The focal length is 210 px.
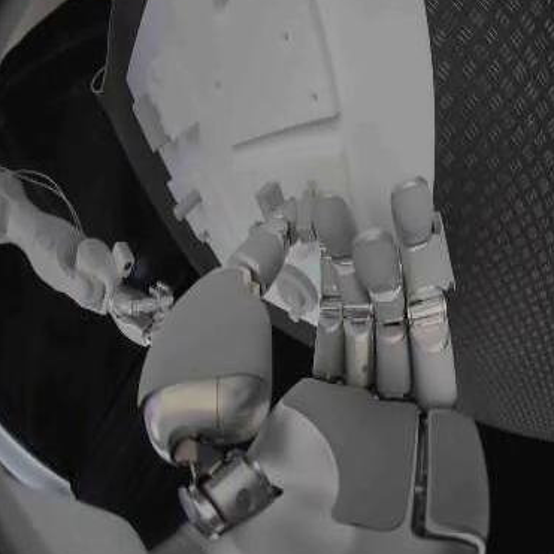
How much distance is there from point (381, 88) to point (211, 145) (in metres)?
0.171

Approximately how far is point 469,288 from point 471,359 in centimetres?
8.7

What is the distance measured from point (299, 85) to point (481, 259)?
0.142 meters

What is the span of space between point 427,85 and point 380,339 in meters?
0.100

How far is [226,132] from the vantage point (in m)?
0.154

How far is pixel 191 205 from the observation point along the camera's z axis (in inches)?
9.66

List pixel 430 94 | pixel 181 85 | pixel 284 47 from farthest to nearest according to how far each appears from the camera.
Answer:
pixel 181 85
pixel 284 47
pixel 430 94

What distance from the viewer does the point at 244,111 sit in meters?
0.127

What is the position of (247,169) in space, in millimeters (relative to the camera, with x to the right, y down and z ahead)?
(-27, -74, 166)

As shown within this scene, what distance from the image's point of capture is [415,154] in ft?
0.271

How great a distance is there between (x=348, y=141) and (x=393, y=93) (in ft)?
0.117

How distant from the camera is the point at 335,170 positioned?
11.3 centimetres

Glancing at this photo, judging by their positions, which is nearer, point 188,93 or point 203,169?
point 188,93

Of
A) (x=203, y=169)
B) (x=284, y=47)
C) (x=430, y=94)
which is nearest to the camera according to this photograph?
(x=430, y=94)

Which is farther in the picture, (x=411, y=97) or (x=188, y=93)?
(x=188, y=93)

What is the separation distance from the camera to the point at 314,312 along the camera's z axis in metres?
0.277

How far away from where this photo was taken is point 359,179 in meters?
0.115

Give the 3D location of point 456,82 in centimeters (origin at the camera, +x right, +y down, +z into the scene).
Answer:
(7.8, -7.1, 5.0)

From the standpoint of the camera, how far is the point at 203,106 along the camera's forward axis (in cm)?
15.6

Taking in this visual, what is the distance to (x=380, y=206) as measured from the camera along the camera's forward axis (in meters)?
0.116

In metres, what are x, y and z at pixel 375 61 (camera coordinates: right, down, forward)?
(0.044, -0.084, 0.068)

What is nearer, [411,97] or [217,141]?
[411,97]
